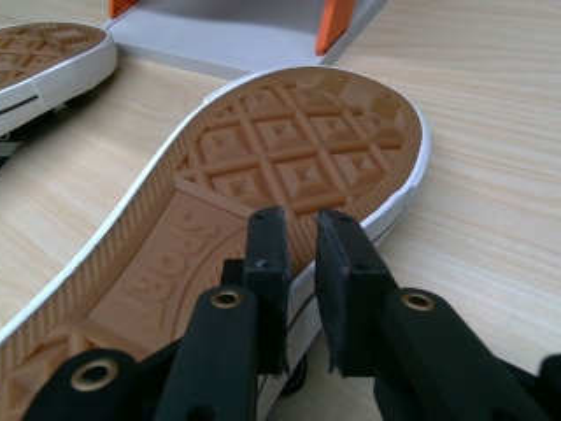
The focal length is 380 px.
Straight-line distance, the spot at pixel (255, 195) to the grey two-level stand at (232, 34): 0.203 metres.
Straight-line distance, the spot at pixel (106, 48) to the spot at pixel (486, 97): 0.272 metres.
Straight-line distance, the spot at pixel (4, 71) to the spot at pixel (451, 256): 0.295 metres.
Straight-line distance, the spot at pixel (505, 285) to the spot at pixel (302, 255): 0.096 metres.
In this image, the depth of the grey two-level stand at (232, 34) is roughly 0.305 metres.
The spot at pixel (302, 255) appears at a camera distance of 0.121 metres.
